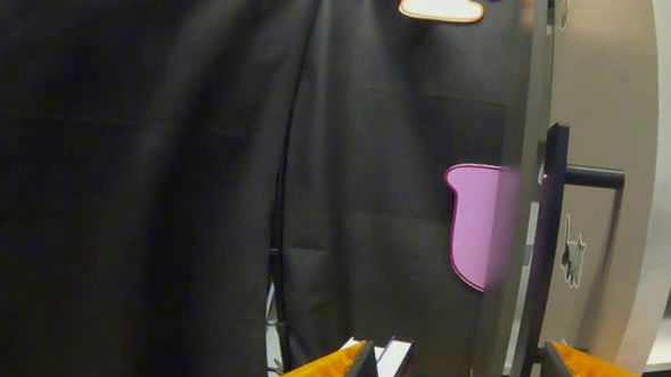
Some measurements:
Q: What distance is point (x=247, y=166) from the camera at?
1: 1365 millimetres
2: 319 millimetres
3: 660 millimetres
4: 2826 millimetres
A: 3
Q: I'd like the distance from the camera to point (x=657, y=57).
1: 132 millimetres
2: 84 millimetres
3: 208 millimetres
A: 2
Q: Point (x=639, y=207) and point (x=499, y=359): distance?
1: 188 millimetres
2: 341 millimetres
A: 2
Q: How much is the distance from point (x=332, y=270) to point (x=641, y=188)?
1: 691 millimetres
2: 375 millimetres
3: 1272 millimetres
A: 1
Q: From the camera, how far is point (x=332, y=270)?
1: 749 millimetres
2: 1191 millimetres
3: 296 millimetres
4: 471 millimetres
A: 1
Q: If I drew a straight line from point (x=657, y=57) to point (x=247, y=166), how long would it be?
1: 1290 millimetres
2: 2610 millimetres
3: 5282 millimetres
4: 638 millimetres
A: 4
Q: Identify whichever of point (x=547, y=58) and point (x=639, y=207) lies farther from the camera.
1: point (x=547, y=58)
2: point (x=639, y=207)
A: 1
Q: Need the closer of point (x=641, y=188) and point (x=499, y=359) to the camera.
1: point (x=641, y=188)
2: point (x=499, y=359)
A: 1
